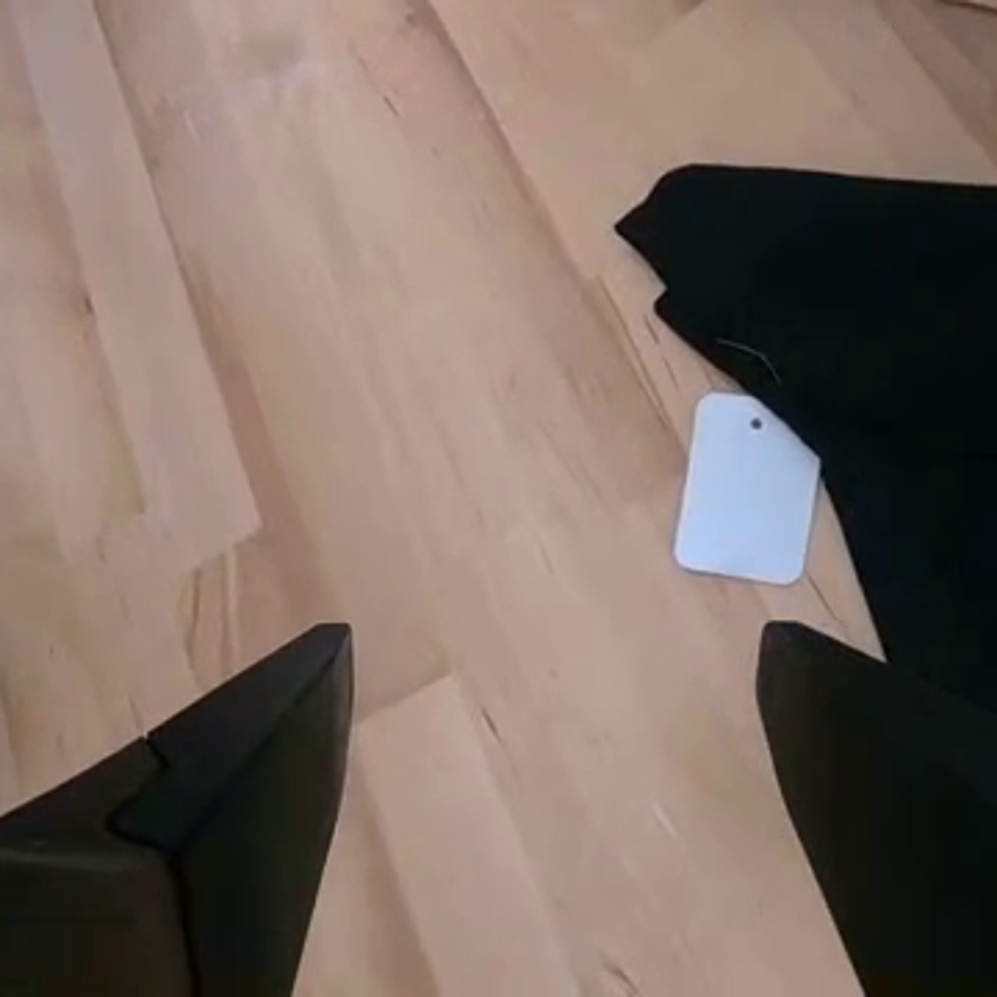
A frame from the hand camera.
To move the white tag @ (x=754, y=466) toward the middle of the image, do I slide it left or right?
left

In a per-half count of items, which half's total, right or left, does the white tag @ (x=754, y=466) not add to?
left

